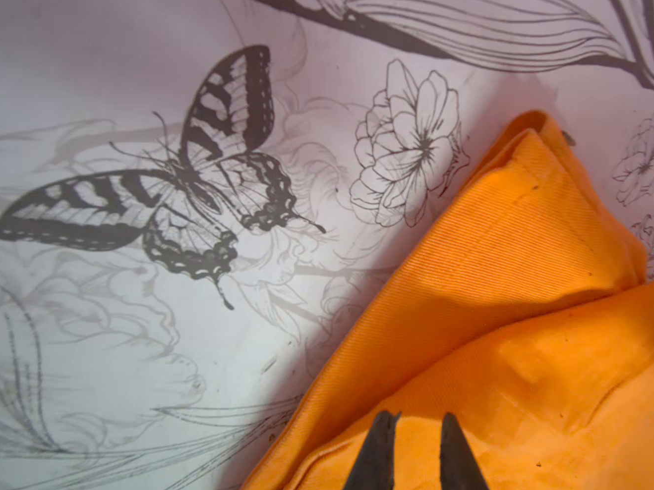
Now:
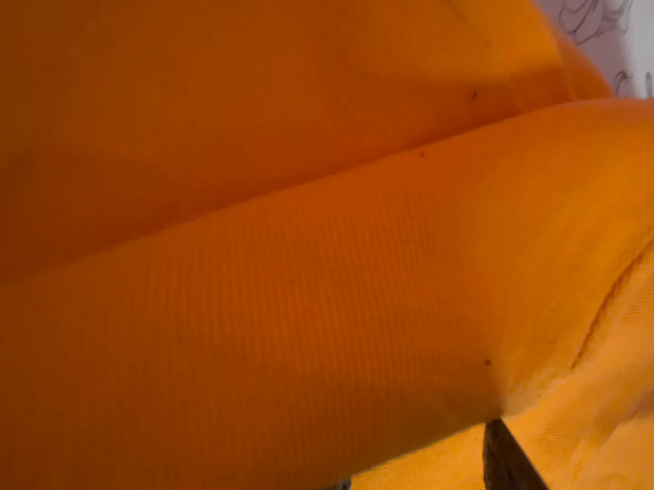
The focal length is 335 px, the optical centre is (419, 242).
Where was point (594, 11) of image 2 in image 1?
[635, 188]
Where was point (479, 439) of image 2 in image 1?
[555, 430]
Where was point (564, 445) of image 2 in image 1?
[597, 441]
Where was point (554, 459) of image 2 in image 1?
[590, 449]
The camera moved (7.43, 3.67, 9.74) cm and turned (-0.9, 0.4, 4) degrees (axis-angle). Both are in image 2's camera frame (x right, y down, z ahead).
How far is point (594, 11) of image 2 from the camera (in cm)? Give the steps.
Match in image 1: (635, 188)
Lens distortion: small, but non-square pixels can throw off triangulation
Estimated depth ≈ 13.1 cm
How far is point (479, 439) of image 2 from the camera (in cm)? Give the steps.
Match in image 1: (555, 430)
Lens distortion: small, but non-square pixels can throw off triangulation
Estimated depth ≈ 12.9 cm
